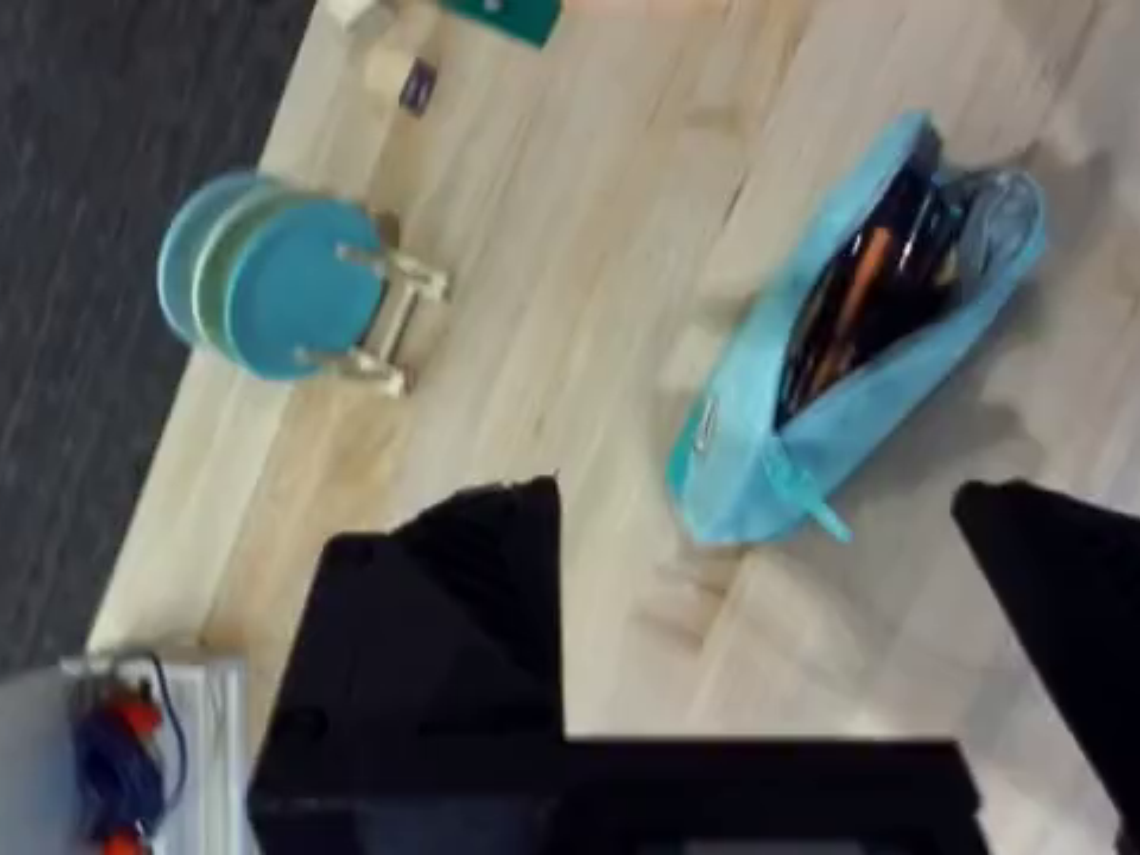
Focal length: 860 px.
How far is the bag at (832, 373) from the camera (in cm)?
41.9
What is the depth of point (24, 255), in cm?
180.9
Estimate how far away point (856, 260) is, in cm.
43.9
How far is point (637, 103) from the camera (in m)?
0.510
